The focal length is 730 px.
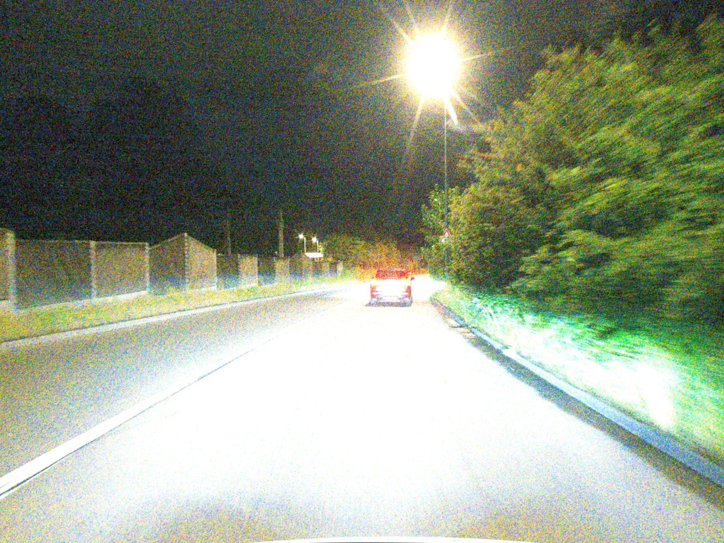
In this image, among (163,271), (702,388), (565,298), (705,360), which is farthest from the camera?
(163,271)

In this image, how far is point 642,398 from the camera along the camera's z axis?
7368 millimetres

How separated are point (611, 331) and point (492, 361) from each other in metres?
3.26

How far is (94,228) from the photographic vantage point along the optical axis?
55.6 metres

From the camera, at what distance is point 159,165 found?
76.8 m

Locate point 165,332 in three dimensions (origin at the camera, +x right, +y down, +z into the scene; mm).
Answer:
(-4800, 1418, 17875)

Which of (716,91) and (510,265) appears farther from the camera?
(510,265)

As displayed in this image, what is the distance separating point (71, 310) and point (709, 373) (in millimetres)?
15782

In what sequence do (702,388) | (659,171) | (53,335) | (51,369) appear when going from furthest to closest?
1. (53,335)
2. (51,369)
3. (659,171)
4. (702,388)

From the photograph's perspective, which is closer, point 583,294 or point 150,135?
point 583,294

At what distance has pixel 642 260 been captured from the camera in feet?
25.9

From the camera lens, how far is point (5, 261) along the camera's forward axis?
52.1ft

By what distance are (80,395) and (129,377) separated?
1.41m

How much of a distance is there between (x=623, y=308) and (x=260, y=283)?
108 ft

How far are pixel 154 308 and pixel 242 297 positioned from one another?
9.74 metres

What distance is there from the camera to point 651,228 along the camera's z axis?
8.65 meters

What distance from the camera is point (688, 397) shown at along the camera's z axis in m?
6.51

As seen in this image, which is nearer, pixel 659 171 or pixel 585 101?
pixel 659 171

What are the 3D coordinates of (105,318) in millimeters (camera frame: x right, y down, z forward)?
(-6591, 1142, 18790)

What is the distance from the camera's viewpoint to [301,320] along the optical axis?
21.9 m

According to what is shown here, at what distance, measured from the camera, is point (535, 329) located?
12031mm

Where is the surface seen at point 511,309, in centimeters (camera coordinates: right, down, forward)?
(330, 81, 1615)

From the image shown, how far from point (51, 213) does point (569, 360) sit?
1720 inches
